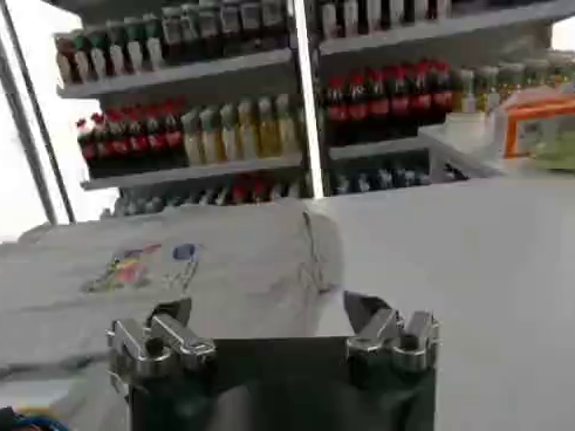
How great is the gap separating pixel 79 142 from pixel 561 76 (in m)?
1.720

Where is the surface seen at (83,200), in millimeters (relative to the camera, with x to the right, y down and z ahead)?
(-1207, -87, 2209)

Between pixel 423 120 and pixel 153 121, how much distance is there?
980 millimetres

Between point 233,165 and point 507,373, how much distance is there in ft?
4.040

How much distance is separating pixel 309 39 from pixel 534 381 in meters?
1.152

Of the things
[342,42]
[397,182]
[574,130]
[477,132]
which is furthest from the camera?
[397,182]

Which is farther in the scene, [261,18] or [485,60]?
[485,60]

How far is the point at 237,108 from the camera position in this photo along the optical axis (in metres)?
1.443

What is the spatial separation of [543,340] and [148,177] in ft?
4.536

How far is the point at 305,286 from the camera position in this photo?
17.02 inches

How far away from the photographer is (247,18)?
52.66 inches

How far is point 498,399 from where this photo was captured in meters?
0.274

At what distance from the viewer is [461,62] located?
1612 mm

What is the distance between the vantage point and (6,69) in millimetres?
1965

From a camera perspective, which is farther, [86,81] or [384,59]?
[384,59]

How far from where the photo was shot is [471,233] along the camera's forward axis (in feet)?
1.676

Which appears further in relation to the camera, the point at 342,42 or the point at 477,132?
the point at 342,42

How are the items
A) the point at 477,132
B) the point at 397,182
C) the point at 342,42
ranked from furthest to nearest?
the point at 397,182
the point at 342,42
the point at 477,132

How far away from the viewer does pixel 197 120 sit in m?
1.456

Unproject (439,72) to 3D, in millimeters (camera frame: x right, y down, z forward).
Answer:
(507, -480, 1342)

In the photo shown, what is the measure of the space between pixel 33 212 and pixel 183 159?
4.667ft

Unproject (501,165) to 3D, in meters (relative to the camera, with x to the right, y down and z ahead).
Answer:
(0.410, -0.095, 0.775)

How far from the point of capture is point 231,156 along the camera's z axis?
1450 mm
